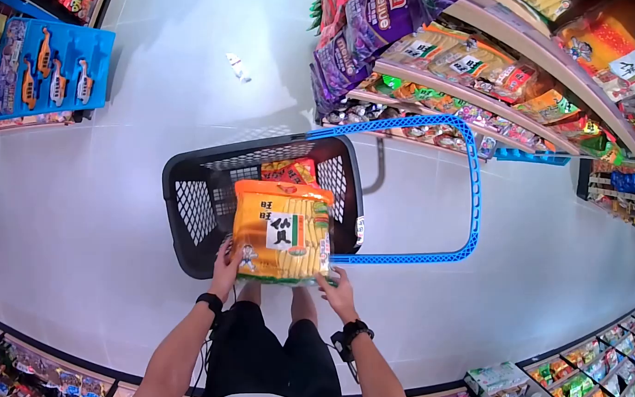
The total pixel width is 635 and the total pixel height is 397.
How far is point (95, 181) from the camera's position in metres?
1.107

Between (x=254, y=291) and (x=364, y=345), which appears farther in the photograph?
(x=254, y=291)

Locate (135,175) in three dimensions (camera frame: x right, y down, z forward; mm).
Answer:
(-880, -131, 1177)

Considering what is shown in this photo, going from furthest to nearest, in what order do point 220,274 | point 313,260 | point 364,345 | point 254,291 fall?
1. point 254,291
2. point 313,260
3. point 220,274
4. point 364,345

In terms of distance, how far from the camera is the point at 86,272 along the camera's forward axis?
3.623 feet

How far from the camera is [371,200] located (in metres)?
1.331

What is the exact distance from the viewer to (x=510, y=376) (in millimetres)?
1348

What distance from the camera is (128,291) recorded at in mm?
1223

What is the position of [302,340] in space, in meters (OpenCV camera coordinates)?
(-0.037, 0.383, 0.703)

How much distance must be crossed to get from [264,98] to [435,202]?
913mm

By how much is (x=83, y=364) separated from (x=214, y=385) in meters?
1.457

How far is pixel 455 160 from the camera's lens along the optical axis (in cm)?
126.9

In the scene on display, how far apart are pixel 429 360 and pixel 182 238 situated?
1.635 m

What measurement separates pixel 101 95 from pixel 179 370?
4.163ft

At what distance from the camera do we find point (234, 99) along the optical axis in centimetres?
117.9

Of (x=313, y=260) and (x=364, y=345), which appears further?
(x=313, y=260)

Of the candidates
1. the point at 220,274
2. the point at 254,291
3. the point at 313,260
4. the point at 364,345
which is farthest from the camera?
the point at 254,291

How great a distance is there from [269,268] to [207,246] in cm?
42.6

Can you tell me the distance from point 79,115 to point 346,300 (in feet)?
4.998

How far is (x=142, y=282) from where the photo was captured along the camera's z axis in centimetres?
124.5

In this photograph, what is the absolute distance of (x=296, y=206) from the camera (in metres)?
0.771

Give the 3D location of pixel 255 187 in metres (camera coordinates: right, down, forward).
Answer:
(-0.170, -0.031, 0.777)
